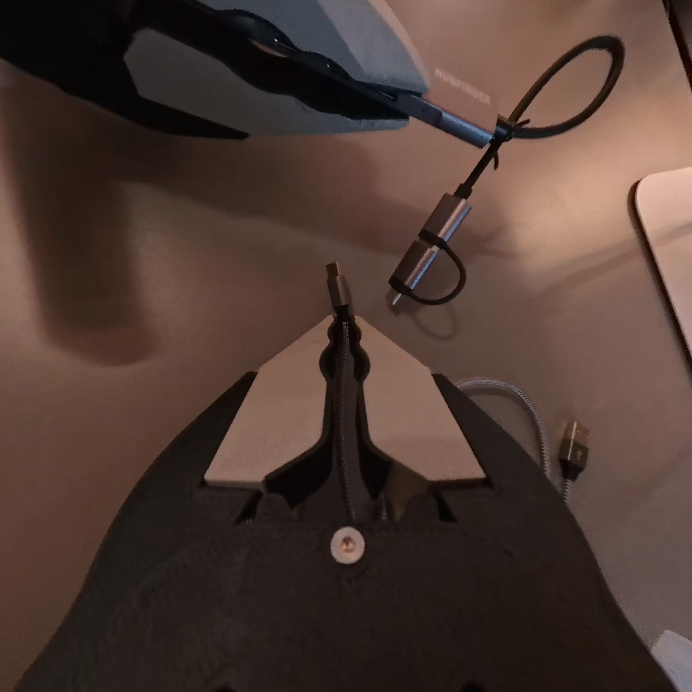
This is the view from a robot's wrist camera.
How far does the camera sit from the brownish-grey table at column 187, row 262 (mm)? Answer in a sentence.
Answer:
In camera coordinates, the brownish-grey table at column 187, row 262 has a depth of 140 millimeters.
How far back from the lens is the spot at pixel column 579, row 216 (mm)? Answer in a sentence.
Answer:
The spot at pixel column 579, row 216 is at a depth of 214 millimeters.
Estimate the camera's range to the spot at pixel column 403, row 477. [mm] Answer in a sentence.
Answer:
The spot at pixel column 403, row 477 is at a depth of 67 millimeters.
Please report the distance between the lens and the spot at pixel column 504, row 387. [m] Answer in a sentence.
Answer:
Looking through the camera, the spot at pixel column 504, row 387 is about 0.179 meters away.
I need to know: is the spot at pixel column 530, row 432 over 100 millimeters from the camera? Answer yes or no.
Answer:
yes
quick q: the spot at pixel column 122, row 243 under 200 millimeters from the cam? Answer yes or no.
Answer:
yes
